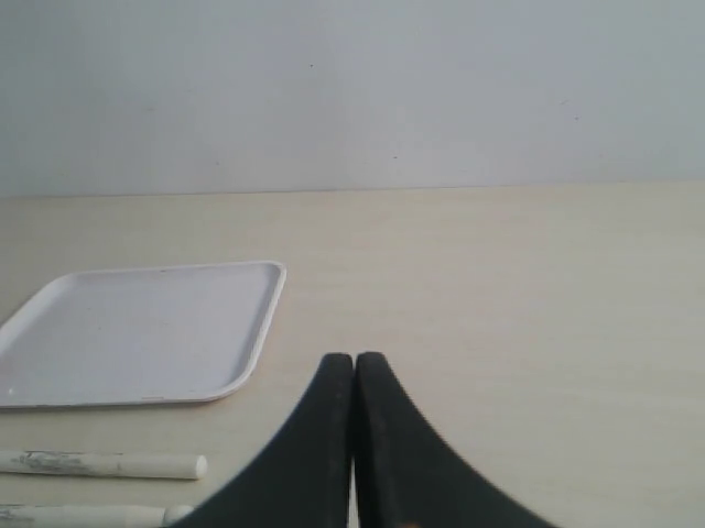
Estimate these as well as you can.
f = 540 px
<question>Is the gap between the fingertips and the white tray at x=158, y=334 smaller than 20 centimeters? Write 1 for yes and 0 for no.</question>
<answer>0</answer>
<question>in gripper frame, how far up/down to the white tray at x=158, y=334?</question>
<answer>16.9 centimeters down</answer>
